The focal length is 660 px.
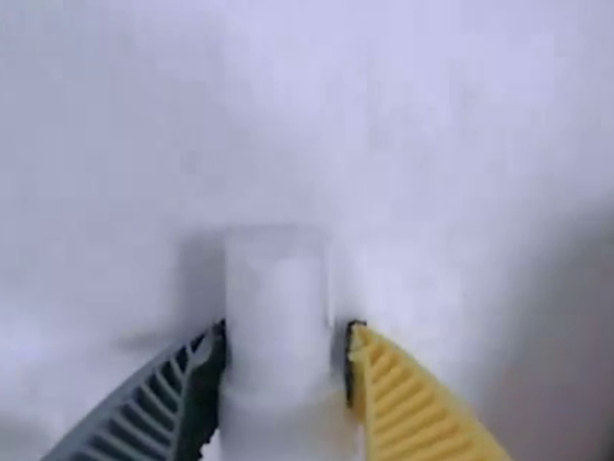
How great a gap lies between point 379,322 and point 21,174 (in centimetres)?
6.6

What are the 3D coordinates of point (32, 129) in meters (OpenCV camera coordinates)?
(-0.044, -0.016, 0.105)

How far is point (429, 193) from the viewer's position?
112 mm

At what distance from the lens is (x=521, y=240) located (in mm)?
116

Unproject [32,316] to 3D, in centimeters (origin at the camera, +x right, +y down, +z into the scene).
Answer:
(-4.8, 1.5, 11.4)

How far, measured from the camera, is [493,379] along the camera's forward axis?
0.12m

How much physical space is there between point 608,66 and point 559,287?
0.04 metres

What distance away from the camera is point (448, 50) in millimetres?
106

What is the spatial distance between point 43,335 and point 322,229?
0.05 m

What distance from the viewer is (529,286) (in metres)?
0.12

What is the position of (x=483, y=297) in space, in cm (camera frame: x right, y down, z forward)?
(3.2, 1.2, 11.8)

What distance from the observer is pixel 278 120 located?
107 millimetres

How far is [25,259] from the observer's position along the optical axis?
4.37 inches

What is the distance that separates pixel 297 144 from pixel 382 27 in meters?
0.02

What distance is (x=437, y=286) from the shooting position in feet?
0.39

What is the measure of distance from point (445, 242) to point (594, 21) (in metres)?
0.04

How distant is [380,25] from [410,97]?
1.2cm

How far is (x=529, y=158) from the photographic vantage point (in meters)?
0.11
